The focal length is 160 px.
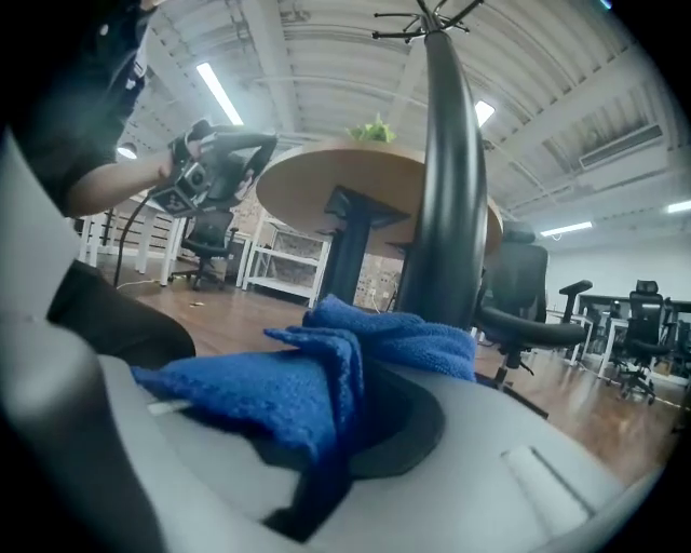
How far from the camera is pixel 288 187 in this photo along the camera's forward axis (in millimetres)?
415

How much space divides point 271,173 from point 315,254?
2.429 metres

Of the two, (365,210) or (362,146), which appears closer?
(362,146)

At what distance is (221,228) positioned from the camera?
6.132 ft

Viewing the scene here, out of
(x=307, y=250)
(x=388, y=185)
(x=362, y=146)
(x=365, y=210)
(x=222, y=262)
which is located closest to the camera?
(x=362, y=146)

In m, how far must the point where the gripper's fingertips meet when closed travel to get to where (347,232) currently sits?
0.407

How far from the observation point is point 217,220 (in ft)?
5.962

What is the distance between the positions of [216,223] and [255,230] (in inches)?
34.28

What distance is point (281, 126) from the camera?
229.4cm

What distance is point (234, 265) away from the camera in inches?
98.66

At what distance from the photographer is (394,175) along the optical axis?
29.0cm

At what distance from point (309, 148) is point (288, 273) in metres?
2.640

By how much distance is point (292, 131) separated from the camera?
217.4cm

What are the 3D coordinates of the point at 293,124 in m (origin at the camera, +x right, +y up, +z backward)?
(-0.930, 2.455, -2.076)

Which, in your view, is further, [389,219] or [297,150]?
[389,219]

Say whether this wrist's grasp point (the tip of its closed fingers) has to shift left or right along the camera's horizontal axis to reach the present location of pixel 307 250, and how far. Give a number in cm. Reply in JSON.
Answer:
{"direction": "left", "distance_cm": 71.6}

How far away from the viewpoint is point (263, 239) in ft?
8.626

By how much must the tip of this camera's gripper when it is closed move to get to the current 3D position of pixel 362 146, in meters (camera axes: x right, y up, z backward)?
(0.030, 0.270, -0.132)

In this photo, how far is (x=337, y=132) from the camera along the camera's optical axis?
97.05 inches

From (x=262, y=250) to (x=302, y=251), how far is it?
30.15 inches

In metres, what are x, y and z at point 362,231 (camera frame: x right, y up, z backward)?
(0.039, 0.120, -0.471)

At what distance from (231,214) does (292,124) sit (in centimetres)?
176.1

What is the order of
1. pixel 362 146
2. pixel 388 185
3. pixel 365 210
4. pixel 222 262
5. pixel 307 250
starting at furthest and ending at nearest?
pixel 307 250, pixel 222 262, pixel 365 210, pixel 388 185, pixel 362 146

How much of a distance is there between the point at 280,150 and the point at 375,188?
11.753 ft

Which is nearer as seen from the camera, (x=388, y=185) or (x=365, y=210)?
(x=388, y=185)

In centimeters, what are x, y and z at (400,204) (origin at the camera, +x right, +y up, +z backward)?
(13.1, 17.5, -39.3)
